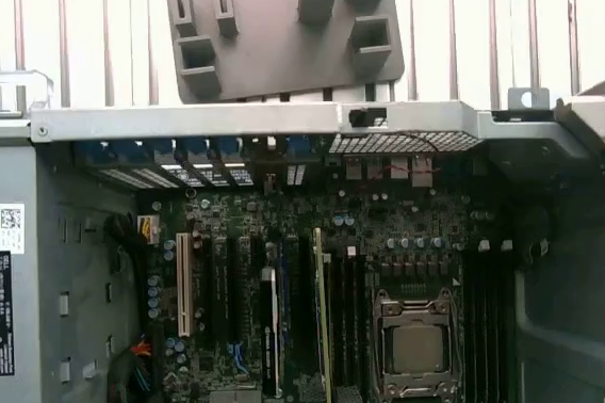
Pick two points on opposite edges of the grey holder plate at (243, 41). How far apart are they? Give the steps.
Physical span ≈ 20.2 cm
Opposite edges: (173, 42), (397, 25)
Span in pixels = √((397 − 173)² + (42 − 25)²) = 225 px
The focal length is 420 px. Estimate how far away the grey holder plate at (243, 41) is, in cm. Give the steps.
Distance from the camera = focal length × physical span ÷ span in pixels = 420 × 20.2 ÷ 225 = 37.7 cm
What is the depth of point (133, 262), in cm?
35.2
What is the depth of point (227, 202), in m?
0.367
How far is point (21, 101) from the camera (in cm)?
37.7
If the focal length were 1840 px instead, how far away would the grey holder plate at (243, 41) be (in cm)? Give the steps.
Distance from the camera = focal length × physical span ÷ span in pixels = 1840 × 20.2 ÷ 225 = 165.2 cm
